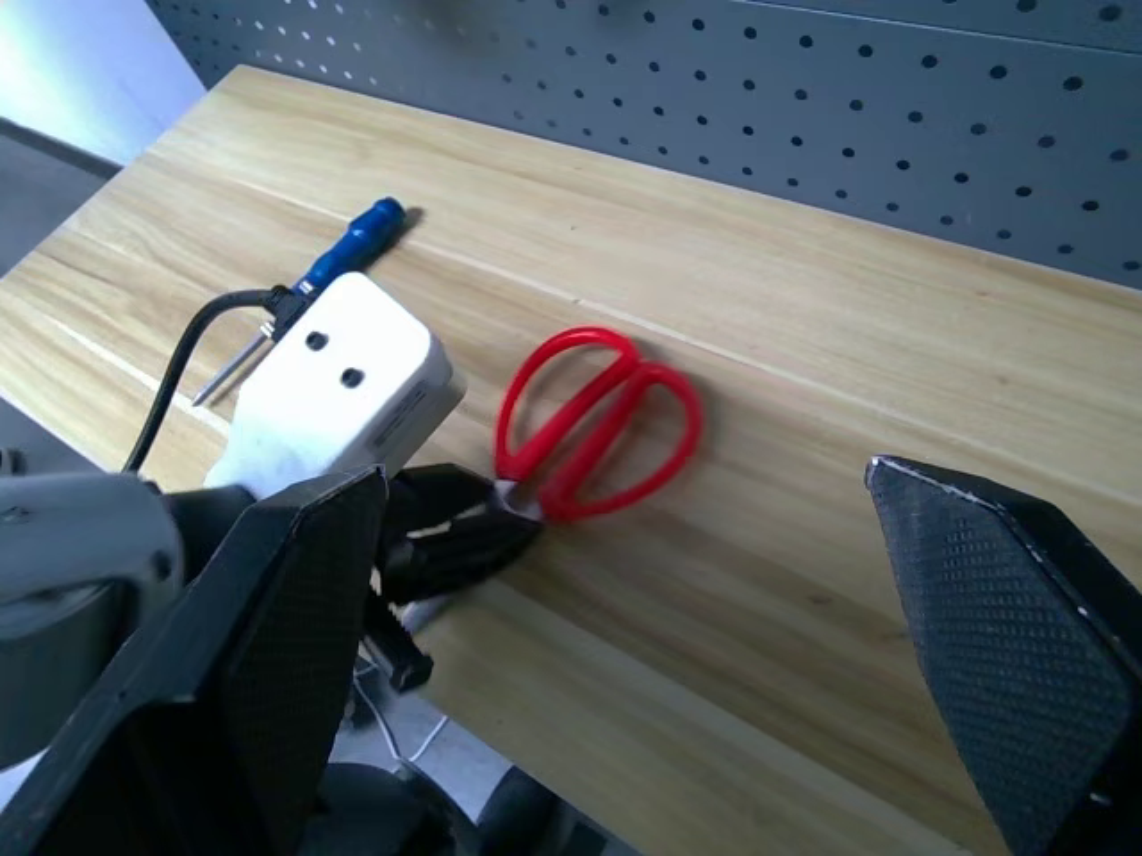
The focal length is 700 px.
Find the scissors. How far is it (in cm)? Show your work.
Pixel: (632, 375)
Edge pixels: (534, 516), (642, 357)
Apparent size = √((642 − 534)² + (516 − 357)²) = 192 px
Actual size ≈ 8.6 cm
Depth = focal length × actual size / apparent size = 700 × 8.6 / 192 = 31.4 cm
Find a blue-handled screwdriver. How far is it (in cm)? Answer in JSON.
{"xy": [370, 232], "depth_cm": 38.8}
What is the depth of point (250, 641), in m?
0.06
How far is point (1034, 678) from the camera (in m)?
0.07
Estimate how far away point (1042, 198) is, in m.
0.29
